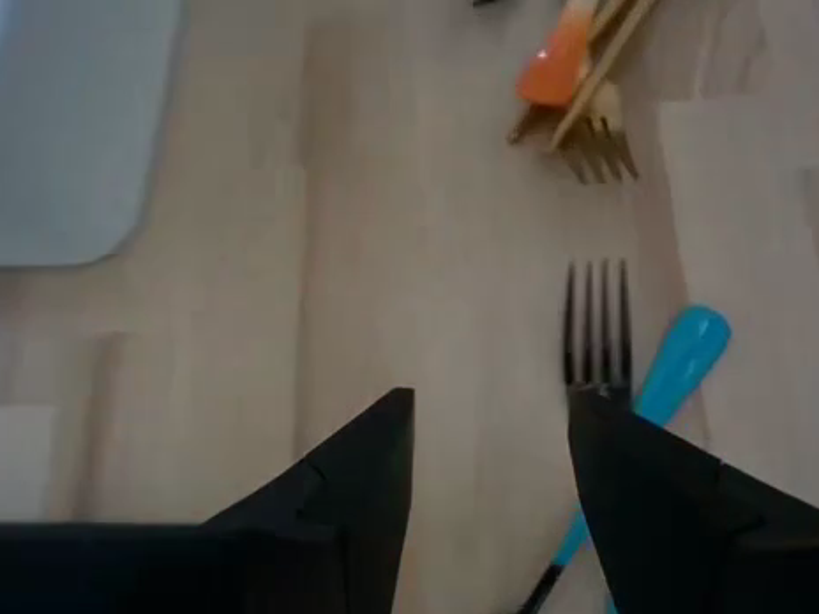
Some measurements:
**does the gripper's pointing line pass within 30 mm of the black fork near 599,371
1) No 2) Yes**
1

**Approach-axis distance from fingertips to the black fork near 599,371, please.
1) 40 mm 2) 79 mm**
2

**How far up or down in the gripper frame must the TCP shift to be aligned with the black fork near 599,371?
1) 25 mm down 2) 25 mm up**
1

